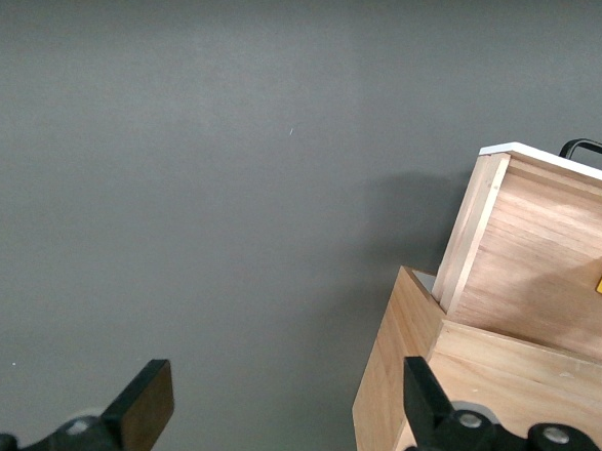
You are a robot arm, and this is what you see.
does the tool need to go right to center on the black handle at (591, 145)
Yes.
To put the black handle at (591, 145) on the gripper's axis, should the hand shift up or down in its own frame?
up
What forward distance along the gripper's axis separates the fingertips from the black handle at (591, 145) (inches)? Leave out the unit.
10.9
